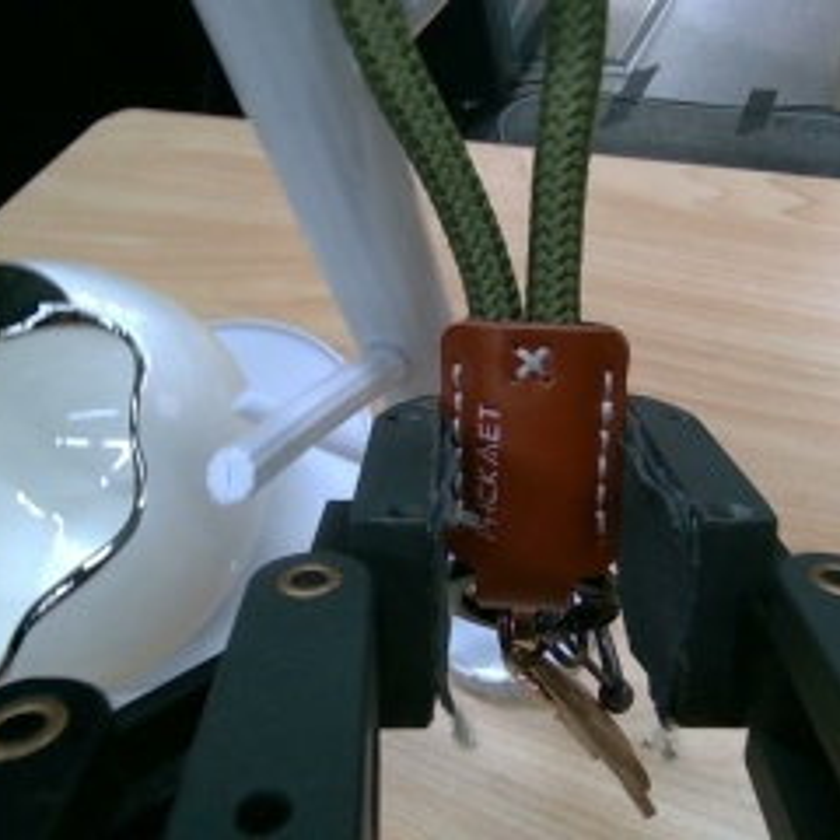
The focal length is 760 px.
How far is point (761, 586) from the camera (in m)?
0.07
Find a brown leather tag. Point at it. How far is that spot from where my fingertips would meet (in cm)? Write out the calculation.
Where the fingertips would meet: at (527, 463), depth ≈ 11.2 cm
Brown leather tag: at (533, 393), depth ≈ 8.3 cm
Forward = object depth - fingertip depth = 8.3 - 11.2 = -2.9 cm
Right of the fingertips ≈ -0.2 cm
Down from the fingertips ≈ -0.9 cm
Straight-line distance = sqrt(forward^2 + right^2 + down^2) = sqrt((-2.9)^2 + (-0.2)^2 + (-0.9)^2) = 3.0 cm
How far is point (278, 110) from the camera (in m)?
0.10
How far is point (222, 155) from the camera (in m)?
0.46
